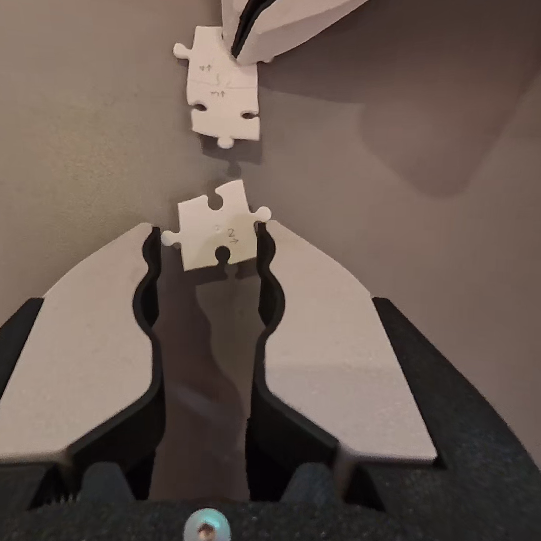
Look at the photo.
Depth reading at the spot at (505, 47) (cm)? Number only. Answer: 18.2
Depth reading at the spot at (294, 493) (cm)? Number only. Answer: 5.9
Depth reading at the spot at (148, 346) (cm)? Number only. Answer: 7.8
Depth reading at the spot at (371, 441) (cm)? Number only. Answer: 6.8
